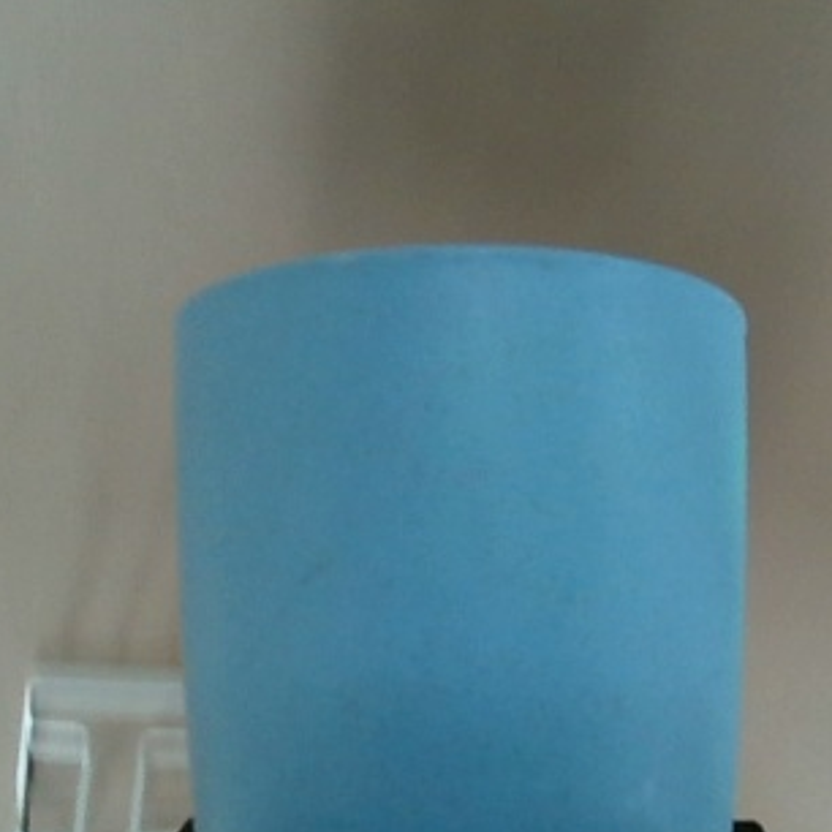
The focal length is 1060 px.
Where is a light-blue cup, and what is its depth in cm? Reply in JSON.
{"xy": [463, 460], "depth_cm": 10.3}
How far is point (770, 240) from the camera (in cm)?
46.3
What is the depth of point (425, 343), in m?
0.102
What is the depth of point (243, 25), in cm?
36.6
